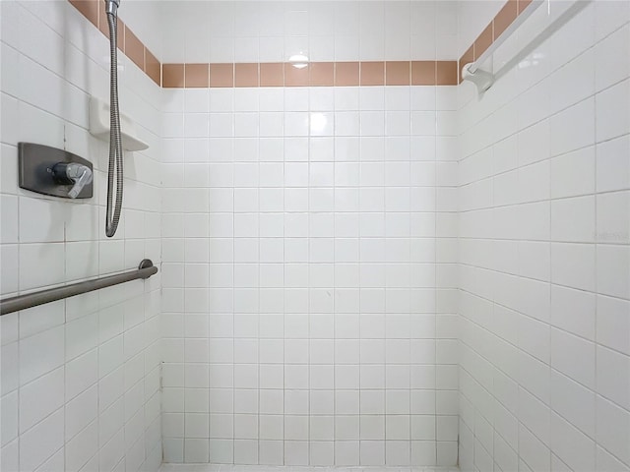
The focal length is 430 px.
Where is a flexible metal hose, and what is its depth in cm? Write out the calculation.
Position in the image: (113, 138)
Endpoints: (113, 14), (113, 234)
Size in pixels = 234 − 14 = 220 px
True size ≈ 62.0 cm
Depth = focal length × true size / size in pixels = 430 × 62.0 / 220 = 121.2 cm
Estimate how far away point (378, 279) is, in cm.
176.0
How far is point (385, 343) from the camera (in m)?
1.76
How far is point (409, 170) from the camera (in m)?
1.76
